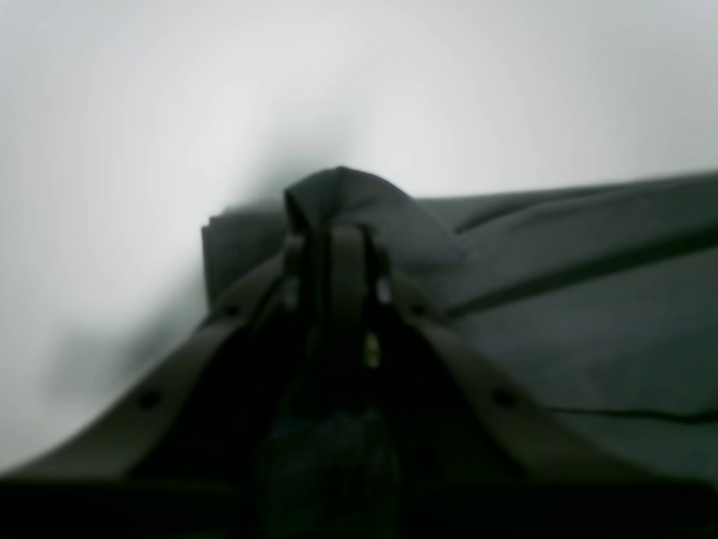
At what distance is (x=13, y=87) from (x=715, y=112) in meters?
0.290

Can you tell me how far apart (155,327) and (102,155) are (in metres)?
0.076

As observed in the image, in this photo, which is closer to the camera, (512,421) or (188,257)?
(512,421)

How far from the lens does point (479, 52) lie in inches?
6.52

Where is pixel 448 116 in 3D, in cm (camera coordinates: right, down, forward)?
(3.6, -6.2, 16.9)

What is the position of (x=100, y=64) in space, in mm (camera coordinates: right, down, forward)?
(-103, -82, 155)

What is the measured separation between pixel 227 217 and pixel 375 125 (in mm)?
72

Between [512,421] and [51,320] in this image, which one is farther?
[51,320]

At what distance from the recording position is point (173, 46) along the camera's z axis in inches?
6.12

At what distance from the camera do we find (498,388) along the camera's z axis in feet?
0.226

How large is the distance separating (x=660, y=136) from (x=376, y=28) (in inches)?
4.96

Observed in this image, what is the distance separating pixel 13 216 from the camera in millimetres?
164

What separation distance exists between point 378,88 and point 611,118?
9.8 centimetres

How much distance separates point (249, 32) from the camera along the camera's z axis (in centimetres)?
15.6

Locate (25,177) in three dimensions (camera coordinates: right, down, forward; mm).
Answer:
(-141, -39, 161)

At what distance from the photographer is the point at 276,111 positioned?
163 mm

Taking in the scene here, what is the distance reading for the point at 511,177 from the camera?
0.174 metres

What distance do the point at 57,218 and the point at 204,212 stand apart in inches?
2.49

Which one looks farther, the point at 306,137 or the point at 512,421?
the point at 306,137

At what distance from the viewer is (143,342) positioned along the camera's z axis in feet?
0.584

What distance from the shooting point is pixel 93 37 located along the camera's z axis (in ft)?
0.503
